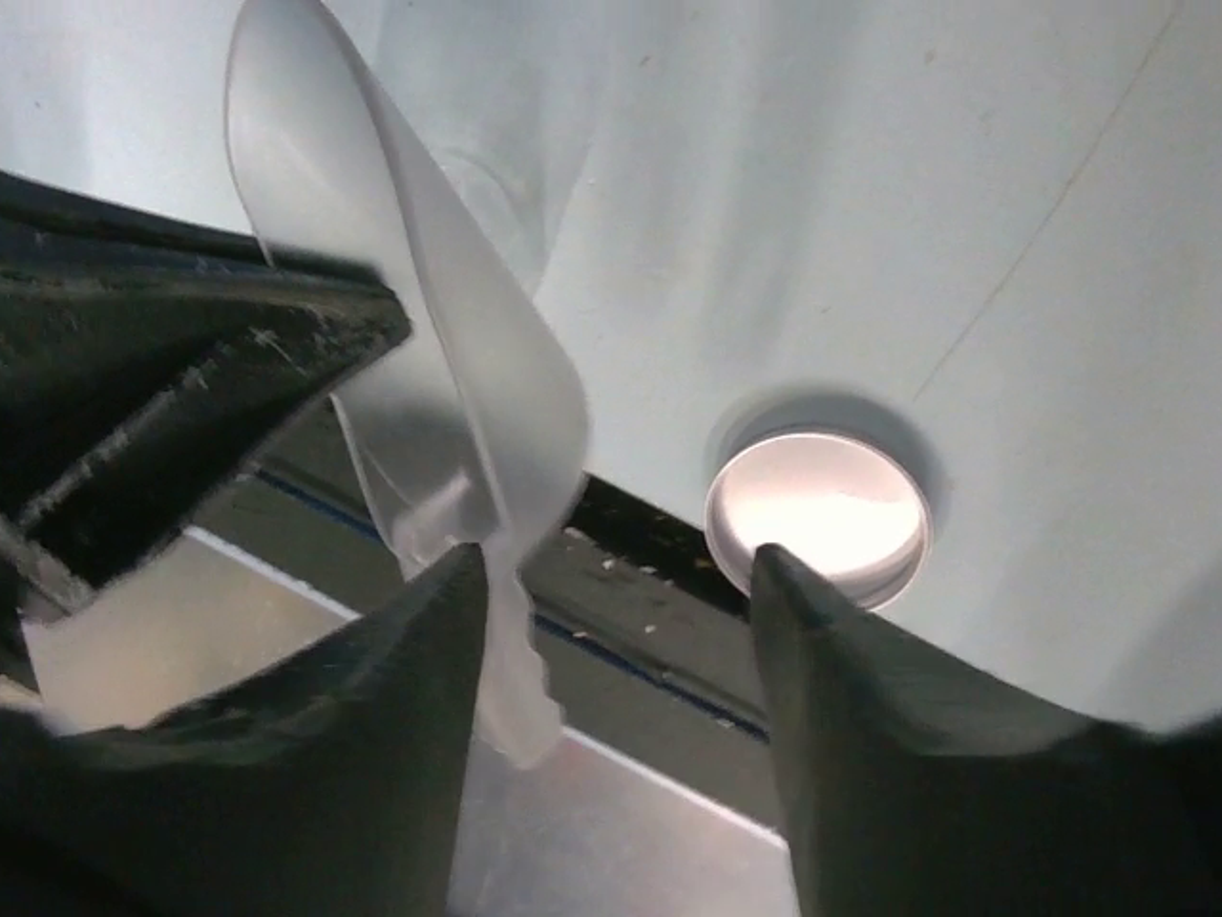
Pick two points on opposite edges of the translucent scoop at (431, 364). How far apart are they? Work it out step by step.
Physical size ~ 5.1 cm
Opposite edges: (335, 405), (541, 319)
Size in pixels = sqrt((541 - 335)**2 + (405 - 319)**2) = 223 px
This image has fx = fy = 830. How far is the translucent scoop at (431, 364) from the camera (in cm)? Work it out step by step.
Depth = focal length * physical size / size in pixels = 830 * 5.1 / 223 = 19.0 cm
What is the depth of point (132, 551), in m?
0.147
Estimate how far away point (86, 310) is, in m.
0.130
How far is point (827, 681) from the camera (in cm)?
9.2
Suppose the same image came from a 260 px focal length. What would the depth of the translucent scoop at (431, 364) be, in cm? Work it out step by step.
Depth = focal length * physical size / size in pixels = 260 * 5.1 / 223 = 5.9 cm
